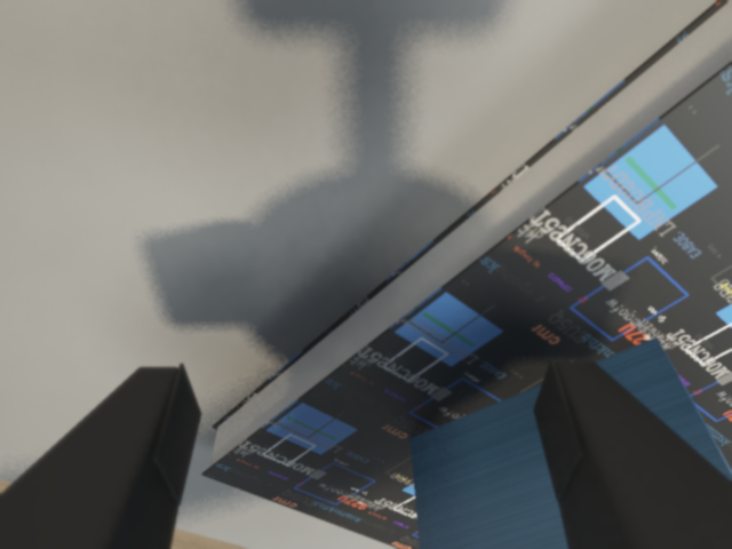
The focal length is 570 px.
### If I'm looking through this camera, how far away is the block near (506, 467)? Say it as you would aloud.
Six inches

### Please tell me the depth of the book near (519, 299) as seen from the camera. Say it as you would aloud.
Six inches

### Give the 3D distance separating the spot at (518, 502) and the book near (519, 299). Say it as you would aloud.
Two inches

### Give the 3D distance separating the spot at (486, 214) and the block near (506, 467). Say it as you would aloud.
Three inches

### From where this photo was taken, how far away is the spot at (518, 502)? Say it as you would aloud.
Six inches

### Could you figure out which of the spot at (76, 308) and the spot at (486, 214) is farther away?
The spot at (76, 308)

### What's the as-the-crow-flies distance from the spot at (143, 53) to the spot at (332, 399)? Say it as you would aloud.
Four inches

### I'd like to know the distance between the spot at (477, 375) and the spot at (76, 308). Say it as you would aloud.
Five inches

